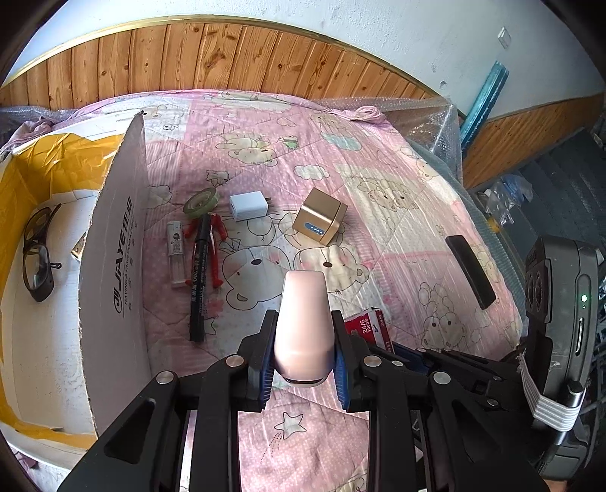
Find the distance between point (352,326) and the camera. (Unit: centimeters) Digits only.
16.1
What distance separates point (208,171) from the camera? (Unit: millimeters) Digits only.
310
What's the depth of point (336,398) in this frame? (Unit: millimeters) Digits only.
201
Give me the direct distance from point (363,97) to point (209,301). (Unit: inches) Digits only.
28.6
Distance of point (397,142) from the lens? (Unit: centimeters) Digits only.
59.9
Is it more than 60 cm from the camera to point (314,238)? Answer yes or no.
no
